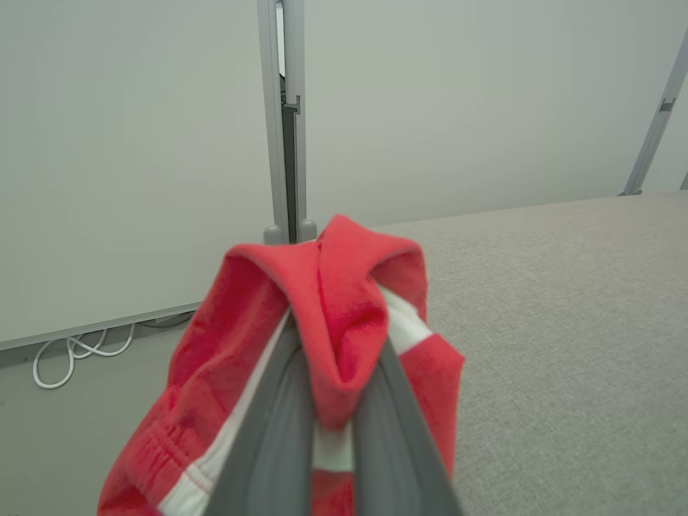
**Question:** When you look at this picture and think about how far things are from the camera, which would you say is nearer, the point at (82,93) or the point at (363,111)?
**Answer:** The point at (82,93), I think.

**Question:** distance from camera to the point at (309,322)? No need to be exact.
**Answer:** It's 7 cm away.

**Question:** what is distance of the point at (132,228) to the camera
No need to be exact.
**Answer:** 66 cm from the camera.

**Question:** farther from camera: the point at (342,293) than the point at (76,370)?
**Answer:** no

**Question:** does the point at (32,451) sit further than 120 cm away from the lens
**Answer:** no

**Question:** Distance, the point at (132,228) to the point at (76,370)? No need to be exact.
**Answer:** roughly 34 cm

